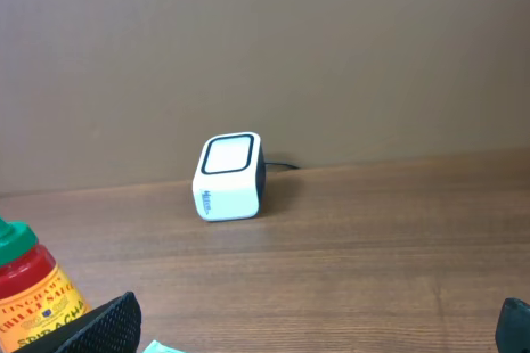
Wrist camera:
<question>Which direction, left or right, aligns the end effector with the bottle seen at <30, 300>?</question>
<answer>Left.</answer>
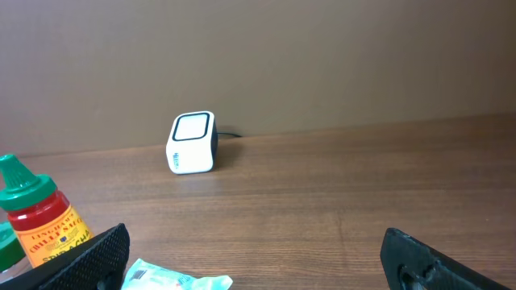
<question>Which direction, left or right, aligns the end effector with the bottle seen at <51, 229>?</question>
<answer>Left.</answer>
